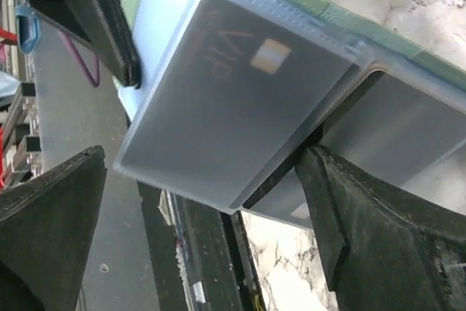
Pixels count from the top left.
Query: From this vantage point, how far off is the grey credit card at (x=238, y=96)?
(1) 6.7 cm
(2) 22.4 cm
(3) 12.3 cm
Result: 3
Query: Do you know how wide the grey credit card at (x=238, y=96) is?
(1) 1.9 cm
(2) 5.2 cm
(3) 3.2 cm
Result: 2
